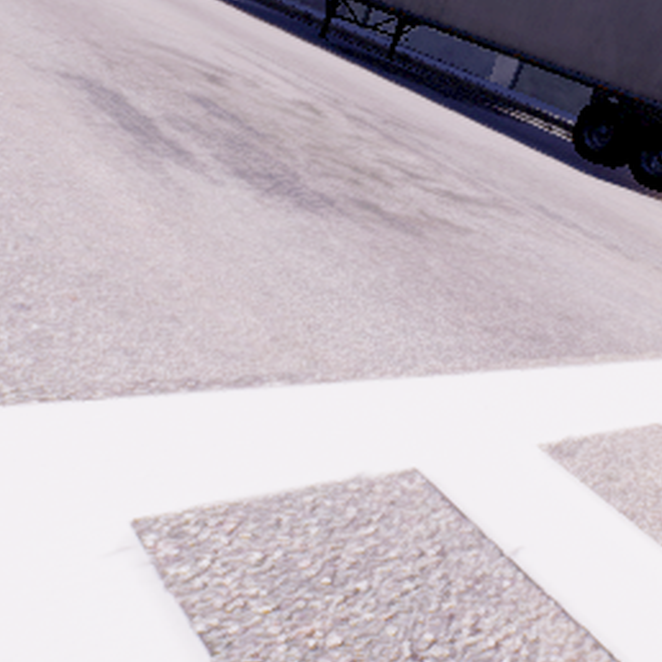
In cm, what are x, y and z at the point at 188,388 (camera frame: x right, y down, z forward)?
(-38, 14, 244)

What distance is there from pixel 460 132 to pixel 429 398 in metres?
8.43

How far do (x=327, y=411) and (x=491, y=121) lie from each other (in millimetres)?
12195

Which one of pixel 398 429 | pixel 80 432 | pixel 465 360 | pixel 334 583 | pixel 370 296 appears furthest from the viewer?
pixel 370 296

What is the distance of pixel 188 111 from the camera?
5.96 meters

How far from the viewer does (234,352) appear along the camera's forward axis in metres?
2.73

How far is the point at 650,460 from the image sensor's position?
2.93 metres

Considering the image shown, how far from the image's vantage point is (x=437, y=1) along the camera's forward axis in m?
16.1

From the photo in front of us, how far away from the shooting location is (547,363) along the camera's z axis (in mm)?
3521

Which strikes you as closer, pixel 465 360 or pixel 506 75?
pixel 465 360

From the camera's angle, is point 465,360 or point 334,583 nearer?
point 334,583

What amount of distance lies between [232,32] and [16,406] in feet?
39.1

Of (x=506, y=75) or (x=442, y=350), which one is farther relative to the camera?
(x=506, y=75)

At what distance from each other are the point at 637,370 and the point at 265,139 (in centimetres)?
327

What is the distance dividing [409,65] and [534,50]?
6.93 m

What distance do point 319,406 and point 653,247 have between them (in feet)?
18.2

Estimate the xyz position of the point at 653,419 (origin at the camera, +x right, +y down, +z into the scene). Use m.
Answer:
(1.32, 0.35, 3.30)

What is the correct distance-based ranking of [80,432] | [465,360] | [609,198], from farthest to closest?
1. [609,198]
2. [465,360]
3. [80,432]

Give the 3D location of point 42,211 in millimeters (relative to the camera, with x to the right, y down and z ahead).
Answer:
(-1078, -483, 3317)

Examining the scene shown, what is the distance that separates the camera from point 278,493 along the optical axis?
83.6 inches

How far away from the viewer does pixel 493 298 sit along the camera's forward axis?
4128mm

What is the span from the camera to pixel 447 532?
7.15 feet

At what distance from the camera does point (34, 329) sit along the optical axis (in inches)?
98.1
